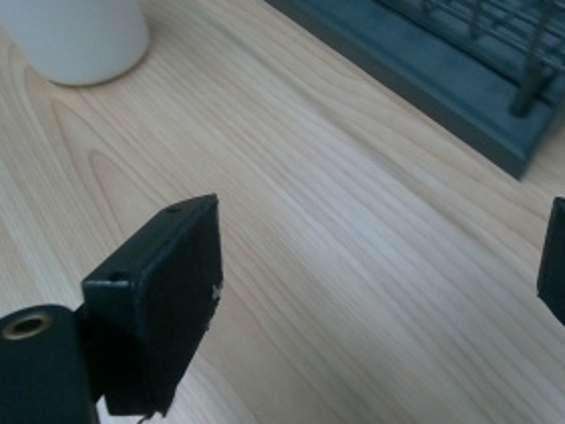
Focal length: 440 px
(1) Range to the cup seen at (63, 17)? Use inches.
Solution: Measured from the camera, the cup seen at (63, 17) is 9 inches away.
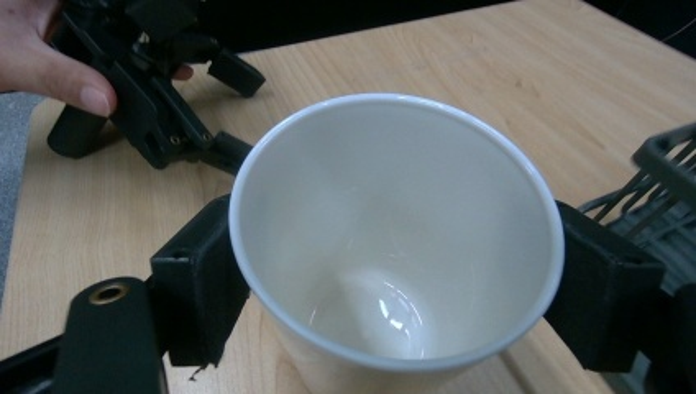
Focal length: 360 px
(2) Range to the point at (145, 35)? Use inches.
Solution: Measured from the camera, the point at (145, 35) is 8 inches away.
